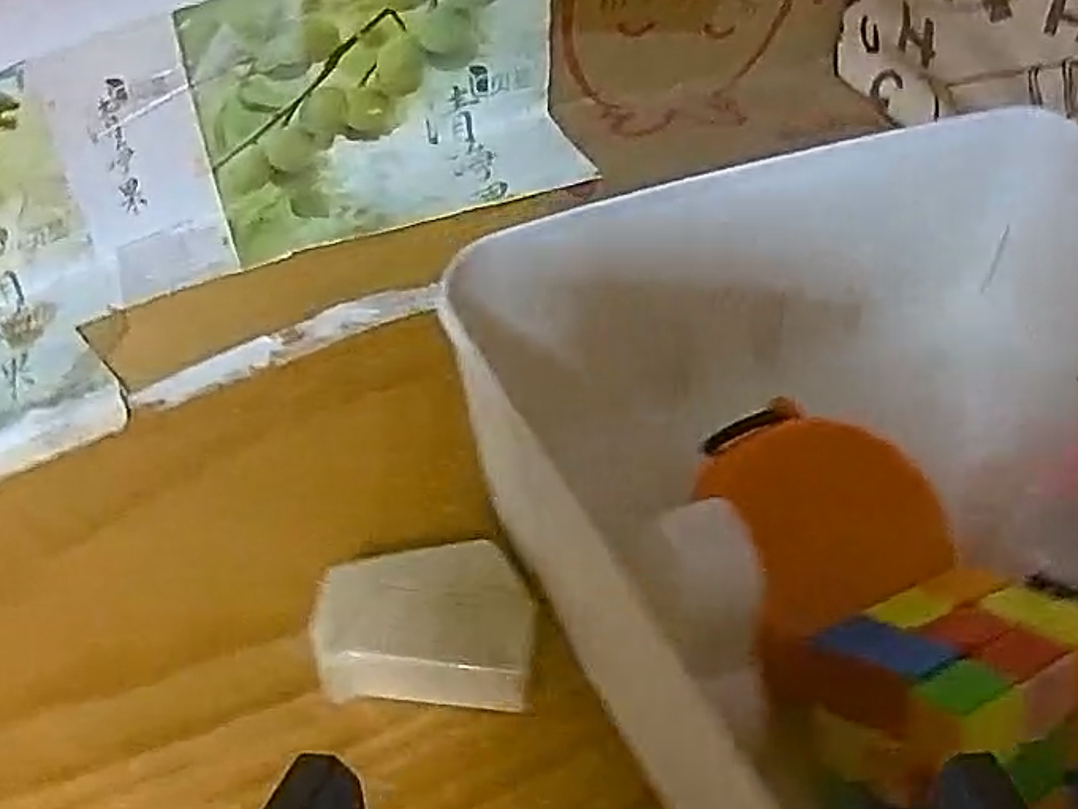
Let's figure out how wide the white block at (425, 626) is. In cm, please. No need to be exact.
6
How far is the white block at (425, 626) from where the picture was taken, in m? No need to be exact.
0.25
